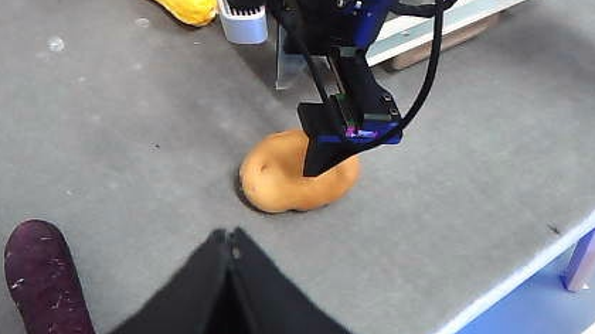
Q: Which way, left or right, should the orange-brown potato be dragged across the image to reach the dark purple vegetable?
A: left
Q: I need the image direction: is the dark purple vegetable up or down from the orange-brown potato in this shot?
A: down
